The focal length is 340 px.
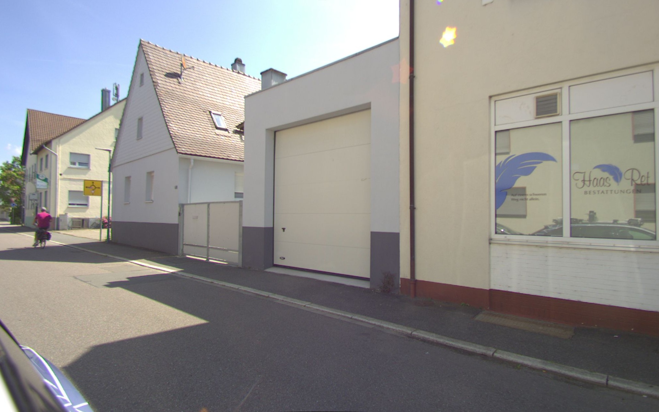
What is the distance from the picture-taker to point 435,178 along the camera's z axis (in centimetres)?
601

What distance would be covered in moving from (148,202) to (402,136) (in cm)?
1266

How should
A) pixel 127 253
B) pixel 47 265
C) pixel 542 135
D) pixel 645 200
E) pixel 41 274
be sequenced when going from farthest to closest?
pixel 127 253
pixel 47 265
pixel 41 274
pixel 542 135
pixel 645 200

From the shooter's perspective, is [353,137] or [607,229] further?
[353,137]

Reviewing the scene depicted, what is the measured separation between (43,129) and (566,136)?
170ft

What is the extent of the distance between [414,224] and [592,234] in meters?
2.58

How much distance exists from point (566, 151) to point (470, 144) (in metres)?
1.31

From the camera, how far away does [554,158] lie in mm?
4928

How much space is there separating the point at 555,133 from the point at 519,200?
104 cm

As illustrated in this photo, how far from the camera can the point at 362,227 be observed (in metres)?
7.37

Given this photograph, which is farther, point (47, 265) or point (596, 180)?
point (47, 265)

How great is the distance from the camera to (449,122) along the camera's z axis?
586cm

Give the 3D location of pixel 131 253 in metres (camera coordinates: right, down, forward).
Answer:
(-7.82, 1.94, 13.93)

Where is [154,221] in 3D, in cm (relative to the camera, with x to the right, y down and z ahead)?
(-703, 66, 1417)

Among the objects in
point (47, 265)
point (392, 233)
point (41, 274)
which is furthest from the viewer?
point (47, 265)

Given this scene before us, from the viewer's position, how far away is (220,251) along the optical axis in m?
10.6

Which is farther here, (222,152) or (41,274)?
(222,152)

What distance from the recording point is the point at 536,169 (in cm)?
505

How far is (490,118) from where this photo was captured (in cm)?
542

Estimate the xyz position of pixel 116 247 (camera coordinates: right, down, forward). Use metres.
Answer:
(-10.29, 2.04, 16.94)

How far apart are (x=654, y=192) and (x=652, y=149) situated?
0.51 metres

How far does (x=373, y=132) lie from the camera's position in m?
7.28

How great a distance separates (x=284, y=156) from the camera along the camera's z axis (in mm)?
9145
